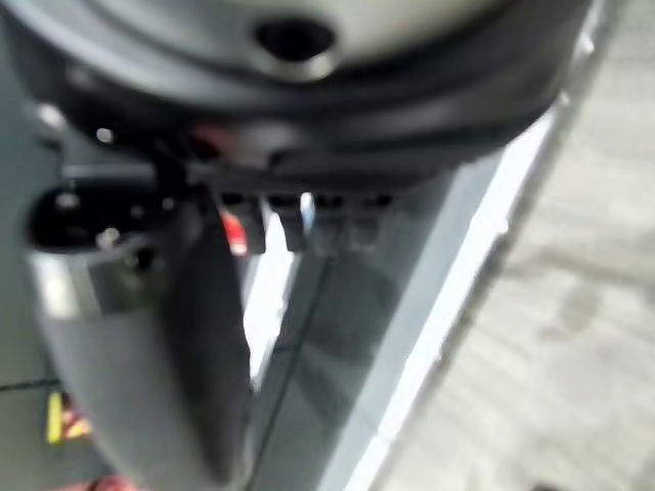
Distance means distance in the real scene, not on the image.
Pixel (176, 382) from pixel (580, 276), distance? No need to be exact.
76 centimetres

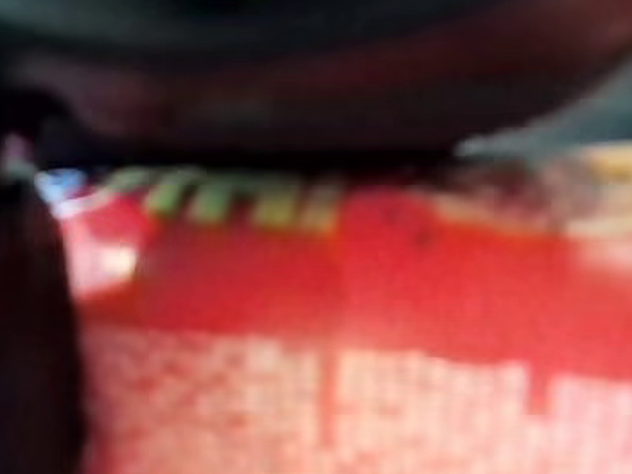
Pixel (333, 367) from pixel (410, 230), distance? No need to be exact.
2 centimetres

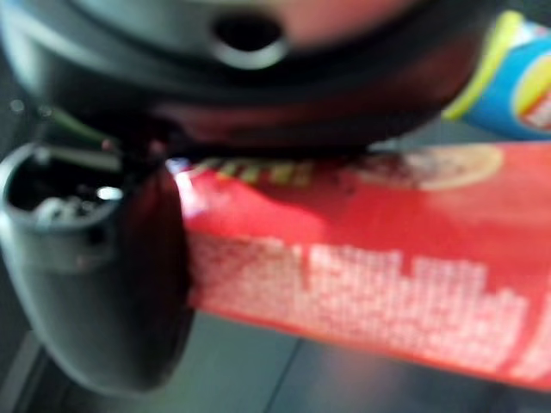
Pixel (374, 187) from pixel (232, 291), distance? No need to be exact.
5 centimetres

